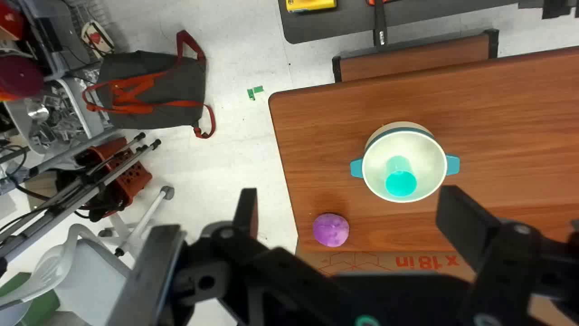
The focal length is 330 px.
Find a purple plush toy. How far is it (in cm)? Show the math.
Location: (330, 224)
Endpoints: (313, 230), (348, 230)
Span in the image = 348 - 313 = 35 px
Real span ≈ 6.5 cm
Depth = focal length × real span / span in the image = 330 × 6.5 / 35 = 61.3 cm
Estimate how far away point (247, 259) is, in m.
0.10
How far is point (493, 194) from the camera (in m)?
0.57
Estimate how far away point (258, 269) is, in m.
0.09
